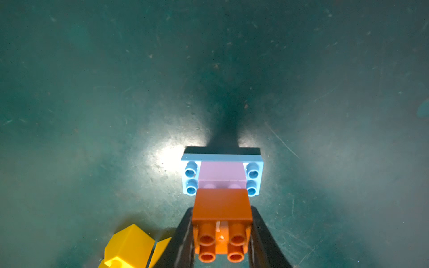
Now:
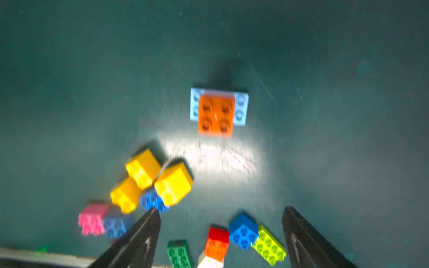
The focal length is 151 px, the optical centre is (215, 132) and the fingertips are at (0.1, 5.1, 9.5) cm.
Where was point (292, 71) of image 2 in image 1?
[325, 121]
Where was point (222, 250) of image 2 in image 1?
out of view
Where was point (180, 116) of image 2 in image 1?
[169, 186]
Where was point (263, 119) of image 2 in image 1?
[283, 180]
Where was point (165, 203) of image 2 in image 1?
out of view
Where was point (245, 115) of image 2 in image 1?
[259, 185]
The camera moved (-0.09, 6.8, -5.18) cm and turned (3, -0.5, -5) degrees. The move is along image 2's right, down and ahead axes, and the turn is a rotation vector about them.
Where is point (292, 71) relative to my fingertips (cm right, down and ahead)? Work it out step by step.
Same point in image 1: (325, 121)
Lens distortion: small
Corrected for the turn = (325, 121) rotated by (-3, 0.5, 5) degrees = (327, 139)
Shift in y = 139 − 71 = 68 px
Pixels from centre = 139 − 132 = 7 px
Depth = (focal length × move down − pixels from centre × move ahead) / shift = (151 × 6.8 − 7 × (-5.18)) / 68 = (1026.8 − (-36.26)) / 68 = 1063.06 / 68 = 15.6 cm
Right of the camera ≈ 7.9 cm
Down from the camera ≈ -5.9 cm
Offset = (right, down, depth) − fingertips = (7.9, -5.9, 15.6) − (0.1, 5.1, 9.5) = (7.8, -11.0, 6.1) cm
Between the fingers? no
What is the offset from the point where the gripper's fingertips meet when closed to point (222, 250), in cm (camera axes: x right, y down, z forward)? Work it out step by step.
Same point in image 1: out of view, so can't triangulate
Depth by eye ≈ 22.8 cm
Right of the camera ≈ 1.0 cm
Down from the camera ≈ 16.7 cm
Offset = (right, down, depth) − fingertips = (1.0, 16.7, 22.8) − (0.1, 5.1, 9.5) = (0.9, 11.6, 13.3) cm
Between the fingers? no
